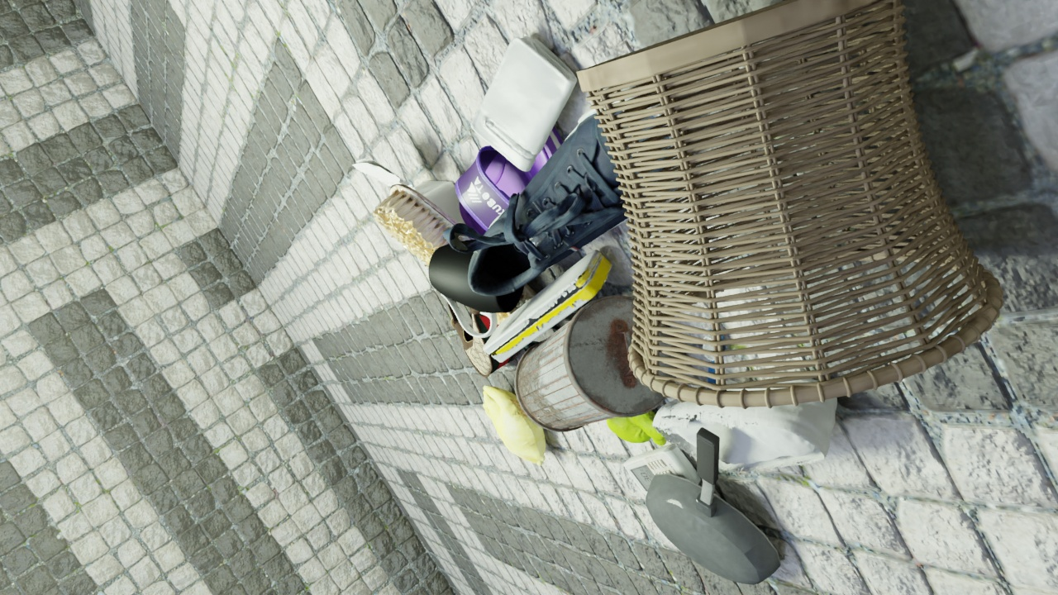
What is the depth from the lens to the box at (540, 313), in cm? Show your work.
Opposite edges: (489, 355), (610, 261)
True span across the view ≈ 18.0 cm
Apparent span = √((610 − 489)² + (355 − 261)²) = 153 px
Focal length ≈ 760 px
Depth = focal length × true span / apparent span = 760 × 18.0 / 153 = 89.4 cm
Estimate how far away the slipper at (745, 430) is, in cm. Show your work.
Opposite edges: (653, 423), (834, 420)
True span across the view ≈ 18.0 cm
Apparent span = √((834 − 653)² + (423 − 420)²) = 181 px
Depth = focal length × true span / apparent span = 760 × 18.0 / 181 = 75.6 cm
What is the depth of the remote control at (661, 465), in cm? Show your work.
Opposite edges: (624, 463), (699, 480)
True span across the view ≈ 10.1 cm
Apparent span = √((699 − 624)² + (480 − 463)²) = 77 px
Depth = focal length × true span / apparent span = 760 × 10.1 / 77 = 99.7 cm
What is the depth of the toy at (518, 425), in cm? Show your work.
Opposite edges: (483, 387), (543, 460)
True span across the view ≈ 16.0 cm
Apparent span = √((543 − 483)² + (460 − 387)²) = 94 px
Depth = focal length × true span / apparent span = 760 × 16.0 / 94 = 129.4 cm
